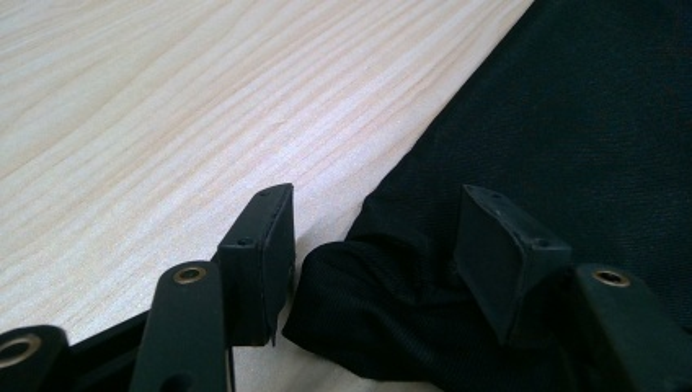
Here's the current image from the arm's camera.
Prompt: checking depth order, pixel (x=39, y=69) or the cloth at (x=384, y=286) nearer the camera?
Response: the cloth at (x=384, y=286)

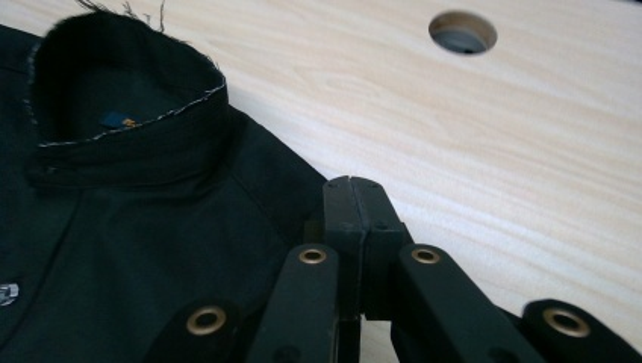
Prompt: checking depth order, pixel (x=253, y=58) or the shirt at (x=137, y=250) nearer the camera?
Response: the shirt at (x=137, y=250)

